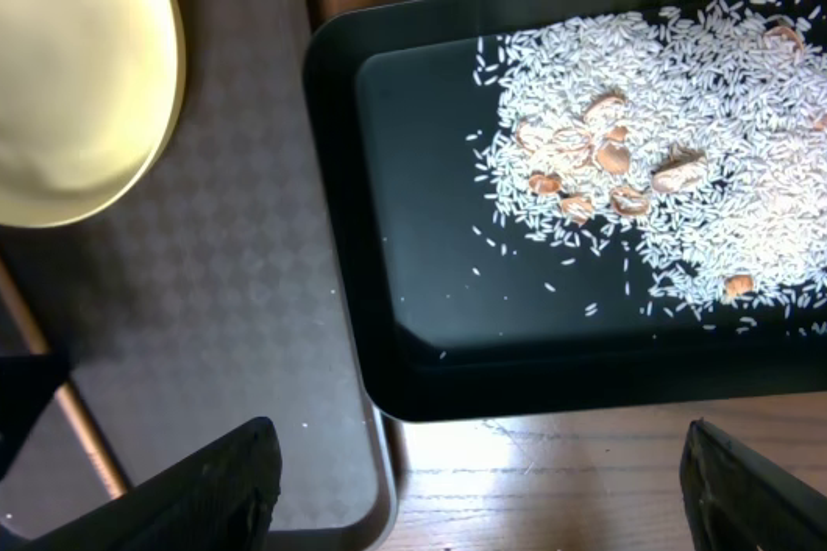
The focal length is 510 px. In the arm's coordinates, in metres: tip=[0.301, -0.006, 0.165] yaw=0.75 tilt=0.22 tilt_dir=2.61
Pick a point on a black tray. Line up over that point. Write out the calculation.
Black tray: pixel (470, 353)
Where the gripper would land: (497, 274)
Error right in the picture ≈ -0.015 m
Error up in the picture ≈ -0.045 m
Picture right, in the arm's axes = (cos(yaw), sin(yaw)) = (cos(0.75), sin(0.75)) = (0.732, 0.682)
Picture up, in the arm's axes = (-sin(yaw), cos(yaw)) = (-0.682, 0.732)
Move = error right × picture right + error up × picture up = -0.015 × (0.732, 0.682) + (-0.045) × (-0.682, 0.732) = (0.020, -0.043) m
New position = tip + move = (0.301, -0.006) + (0.020, -0.043) = (0.321, -0.049) m
Distance to move = √(0.020² + (-0.043)²) = 0.047 m
Lined up before moving (within 0.02 m)? 0.047 ≥ 0.02, so no
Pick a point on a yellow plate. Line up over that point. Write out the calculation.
Yellow plate: pixel (81, 56)
Where the gripper would land: (497, 274)
Error right in the picture ≈ -0.213 m
Error up in the picture ≈ 0.108 m
Picture right, in the arm's axes = (cos(yaw), sin(yaw)) = (cos(0.75), sin(0.75)) = (0.732, 0.682)
Picture up, in the arm's axes = (-sin(yaw), cos(yaw)) = (-0.682, 0.732)
Move = error right × picture right + error up × picture up = -0.213 × (0.732, 0.682) + 0.108 × (-0.682, 0.732) = (-0.230, -0.066) m
New position = tip + move = (0.301, -0.006) + (-0.230, -0.066) = (0.071, -0.072) m
Distance to move = √((-0.230)² + (-0.066)²) = 0.239 m
Lined up before moving (within 0.02 m)? 0.239 ≥ 0.02, so no
